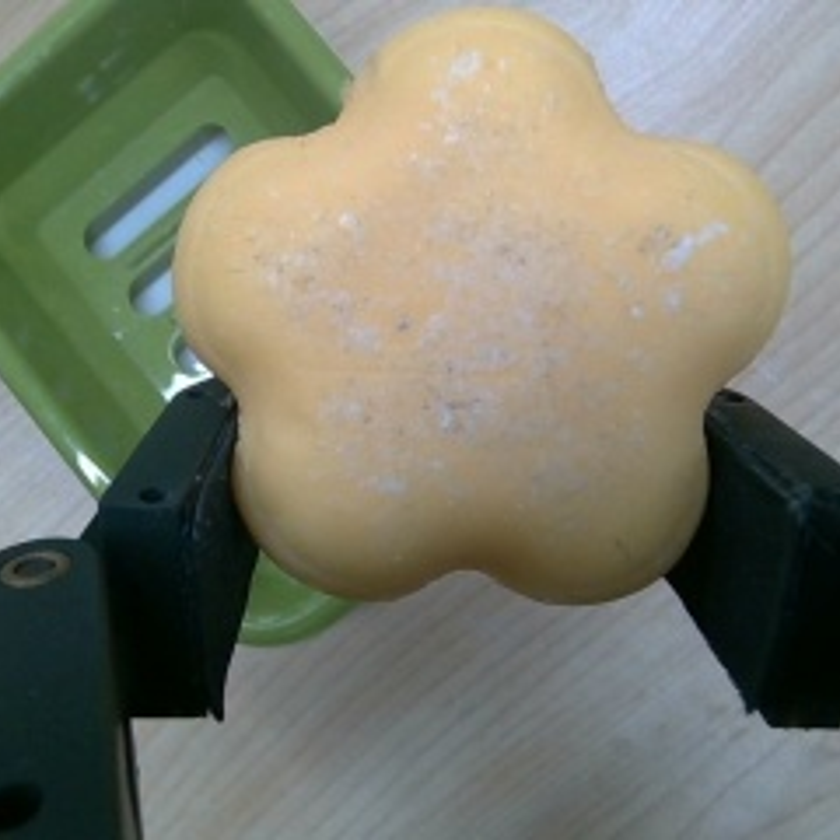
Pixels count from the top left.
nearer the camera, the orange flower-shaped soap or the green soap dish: the orange flower-shaped soap
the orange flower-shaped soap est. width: 60 millimeters
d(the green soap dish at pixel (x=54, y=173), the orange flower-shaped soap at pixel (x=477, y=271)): 136 millimeters
